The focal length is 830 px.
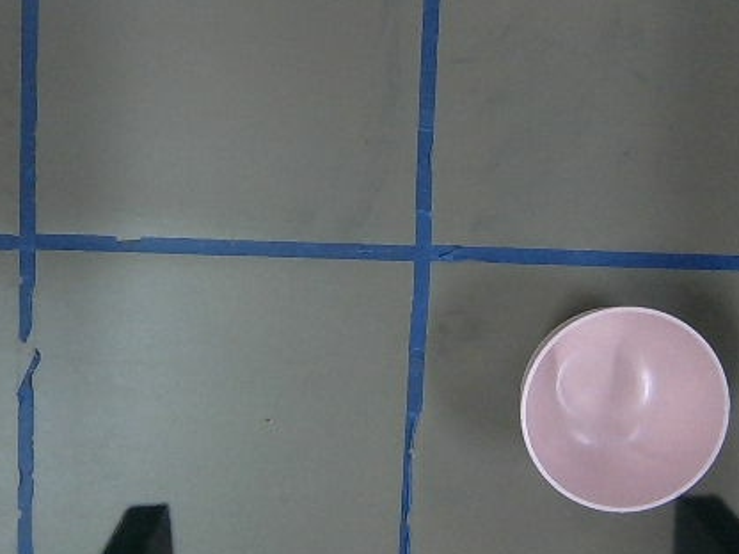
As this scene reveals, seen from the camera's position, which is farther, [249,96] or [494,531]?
[494,531]

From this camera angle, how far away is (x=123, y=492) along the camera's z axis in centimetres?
52.7

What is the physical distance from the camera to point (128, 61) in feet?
1.599

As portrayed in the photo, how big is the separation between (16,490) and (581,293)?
1.233ft

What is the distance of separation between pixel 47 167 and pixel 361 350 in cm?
22.3

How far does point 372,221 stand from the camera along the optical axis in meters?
0.508

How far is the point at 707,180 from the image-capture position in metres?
0.512

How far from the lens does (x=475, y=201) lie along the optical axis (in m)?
0.509

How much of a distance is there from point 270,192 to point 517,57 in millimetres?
171

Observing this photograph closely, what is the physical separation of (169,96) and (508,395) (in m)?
0.281

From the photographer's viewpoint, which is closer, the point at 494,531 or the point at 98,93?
the point at 98,93

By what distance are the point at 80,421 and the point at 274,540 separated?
14.3 cm

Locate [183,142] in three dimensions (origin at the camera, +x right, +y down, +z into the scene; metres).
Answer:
(-0.113, -0.082, 0.496)

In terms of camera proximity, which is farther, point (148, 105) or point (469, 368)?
point (469, 368)

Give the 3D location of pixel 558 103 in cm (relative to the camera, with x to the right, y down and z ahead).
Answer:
(11.6, -10.6, 50.1)

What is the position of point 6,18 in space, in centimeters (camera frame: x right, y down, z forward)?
(-21.7, -15.4, 48.1)

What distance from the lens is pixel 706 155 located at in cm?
51.0

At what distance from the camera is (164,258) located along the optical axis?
1.661 feet

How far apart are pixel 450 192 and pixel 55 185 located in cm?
24.1

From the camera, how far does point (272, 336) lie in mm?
516

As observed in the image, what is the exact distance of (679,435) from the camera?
1.663ft
